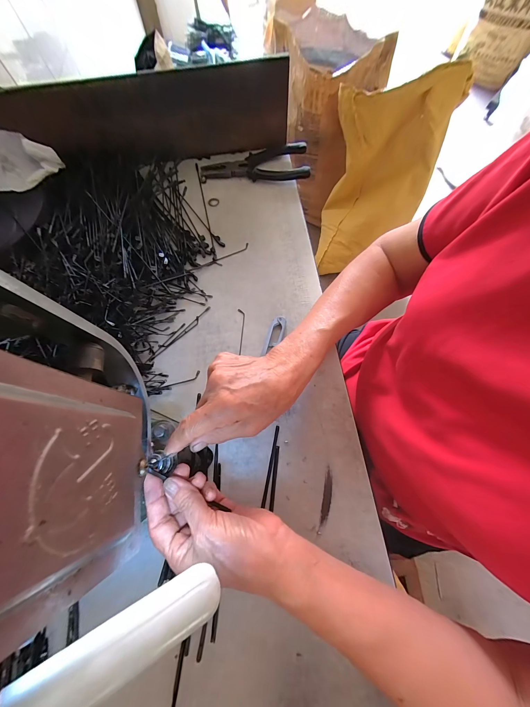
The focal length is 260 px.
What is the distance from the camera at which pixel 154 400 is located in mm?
325

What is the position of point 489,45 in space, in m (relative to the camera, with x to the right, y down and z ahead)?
(1.426, -1.953, 1.650)

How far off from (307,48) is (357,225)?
0.603m

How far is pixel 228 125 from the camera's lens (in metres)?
0.431

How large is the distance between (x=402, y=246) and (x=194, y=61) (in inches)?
67.53

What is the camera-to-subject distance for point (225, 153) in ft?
1.518

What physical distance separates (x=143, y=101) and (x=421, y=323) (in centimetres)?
50.1

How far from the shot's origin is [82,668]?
0.100 meters

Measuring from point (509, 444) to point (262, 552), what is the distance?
0.191 m

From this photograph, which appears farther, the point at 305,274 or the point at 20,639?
the point at 305,274

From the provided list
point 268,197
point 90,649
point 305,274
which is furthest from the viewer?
point 268,197

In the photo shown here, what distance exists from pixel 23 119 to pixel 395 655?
74.4 cm

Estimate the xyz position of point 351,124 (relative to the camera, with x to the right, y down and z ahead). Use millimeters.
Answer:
(255, -679, 771)

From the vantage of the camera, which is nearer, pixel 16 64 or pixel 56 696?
pixel 56 696

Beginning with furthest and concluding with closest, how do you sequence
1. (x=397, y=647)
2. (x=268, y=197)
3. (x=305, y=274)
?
(x=268, y=197) > (x=305, y=274) > (x=397, y=647)

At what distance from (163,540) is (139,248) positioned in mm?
347

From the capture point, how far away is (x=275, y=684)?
0.238m

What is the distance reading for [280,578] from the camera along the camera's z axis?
0.608ft

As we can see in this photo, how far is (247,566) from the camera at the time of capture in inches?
7.38

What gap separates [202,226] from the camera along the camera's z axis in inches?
16.06

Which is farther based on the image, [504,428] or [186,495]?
[186,495]

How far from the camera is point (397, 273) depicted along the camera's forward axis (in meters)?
0.306

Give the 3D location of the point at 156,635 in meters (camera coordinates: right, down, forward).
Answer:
(-0.046, 0.121, 0.112)
